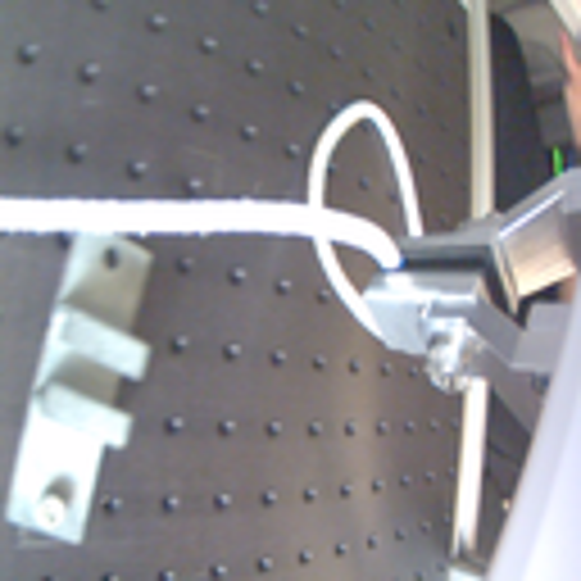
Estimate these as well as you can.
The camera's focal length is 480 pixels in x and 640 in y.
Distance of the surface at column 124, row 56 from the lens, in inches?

About 7.0 in from the camera.

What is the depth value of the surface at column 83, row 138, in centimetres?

Its depth is about 16.8 cm.

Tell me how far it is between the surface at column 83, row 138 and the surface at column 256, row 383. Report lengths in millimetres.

Close to 109 mm.

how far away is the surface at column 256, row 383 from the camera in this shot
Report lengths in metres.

Estimated at 0.214 m.

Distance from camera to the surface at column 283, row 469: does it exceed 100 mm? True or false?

True.

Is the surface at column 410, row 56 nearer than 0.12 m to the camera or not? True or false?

False.

